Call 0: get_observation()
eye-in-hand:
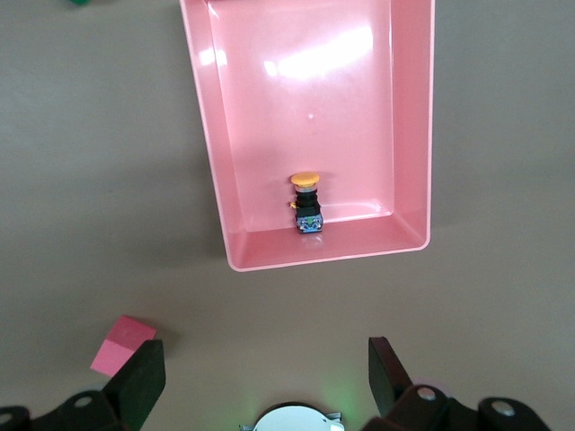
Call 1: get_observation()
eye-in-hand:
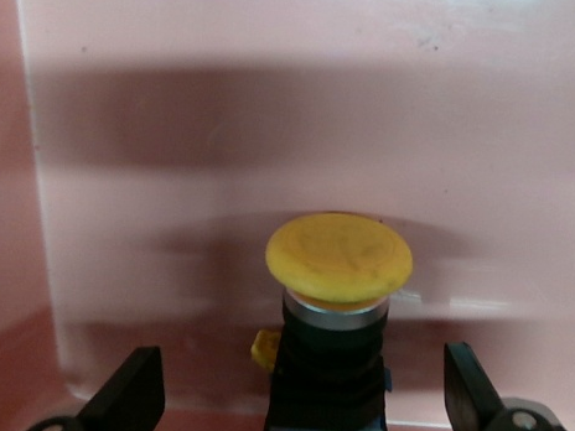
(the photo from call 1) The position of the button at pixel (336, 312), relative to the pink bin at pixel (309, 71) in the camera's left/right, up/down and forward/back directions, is 0.3 inches right, 2.5 inches down and 0.5 inches back.
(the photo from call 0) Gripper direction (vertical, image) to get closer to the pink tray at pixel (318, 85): up.
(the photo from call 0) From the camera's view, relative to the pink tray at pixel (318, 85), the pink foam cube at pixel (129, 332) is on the left.
